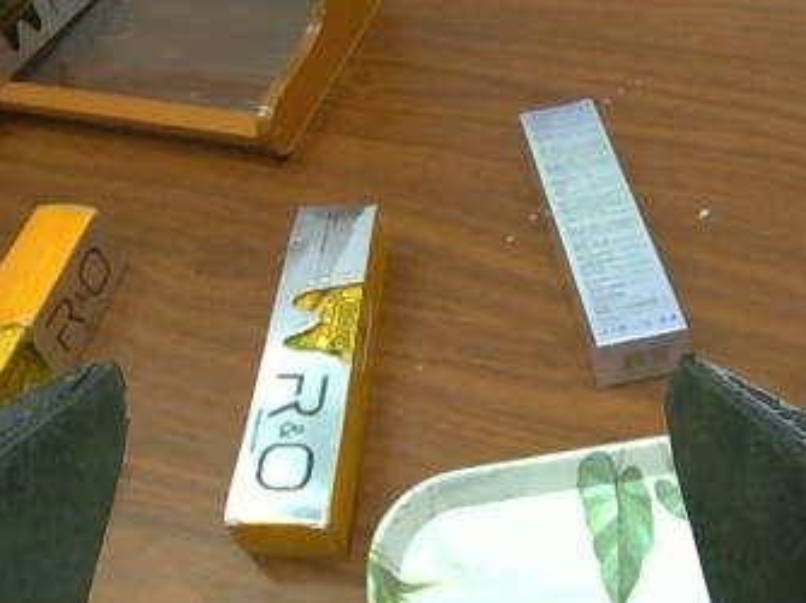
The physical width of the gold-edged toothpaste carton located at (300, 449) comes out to 0.054m.
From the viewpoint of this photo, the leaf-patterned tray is 0.409m away.
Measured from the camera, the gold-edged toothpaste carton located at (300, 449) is 0.429m away.
